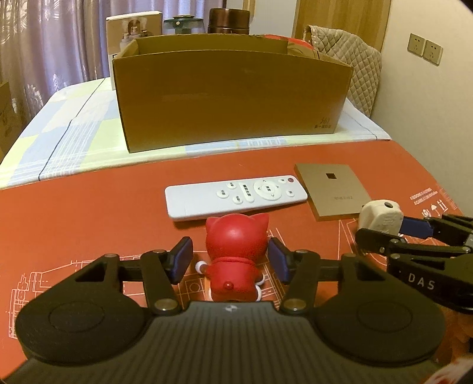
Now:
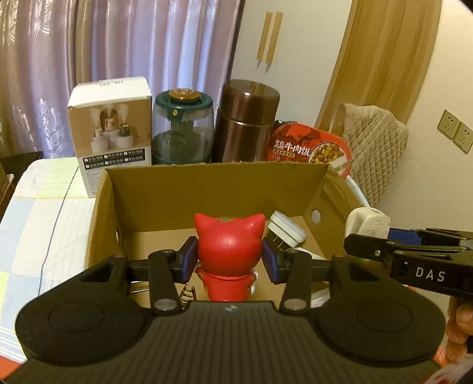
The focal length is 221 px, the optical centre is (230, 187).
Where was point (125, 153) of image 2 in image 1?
hidden
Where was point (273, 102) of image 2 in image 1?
[245, 15]
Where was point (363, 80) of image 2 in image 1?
[325, 9]
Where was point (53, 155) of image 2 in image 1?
hidden
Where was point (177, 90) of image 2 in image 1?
[178, 15]
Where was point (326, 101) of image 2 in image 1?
[295, 25]
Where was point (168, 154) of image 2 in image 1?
hidden
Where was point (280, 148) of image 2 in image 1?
hidden
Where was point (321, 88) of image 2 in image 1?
[290, 18]
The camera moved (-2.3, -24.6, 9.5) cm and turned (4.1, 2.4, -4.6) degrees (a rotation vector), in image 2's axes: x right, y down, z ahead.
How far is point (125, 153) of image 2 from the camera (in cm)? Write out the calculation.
In image 1: hidden, so can't triangulate
Estimated depth ≈ 32.6 cm
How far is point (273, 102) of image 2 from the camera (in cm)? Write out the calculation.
In image 1: (245, 15)
Lens distortion: too large to triangulate
Estimated depth ≈ 36.2 cm
